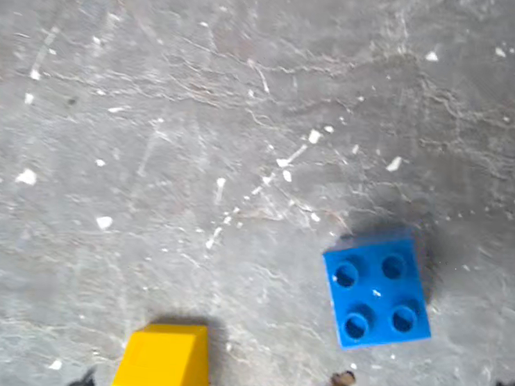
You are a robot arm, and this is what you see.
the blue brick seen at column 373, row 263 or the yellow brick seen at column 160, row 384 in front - The blue brick
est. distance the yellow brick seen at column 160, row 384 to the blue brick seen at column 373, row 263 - 10.1 cm
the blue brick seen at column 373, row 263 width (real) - 3.2 cm
